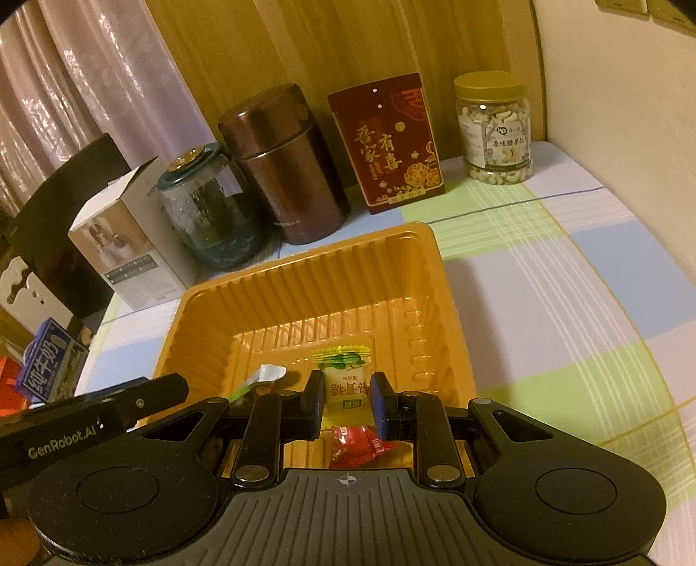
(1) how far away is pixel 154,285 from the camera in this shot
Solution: 42.2 cm
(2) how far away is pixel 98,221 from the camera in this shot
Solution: 32.7 cm
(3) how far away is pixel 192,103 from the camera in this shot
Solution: 103.9 cm
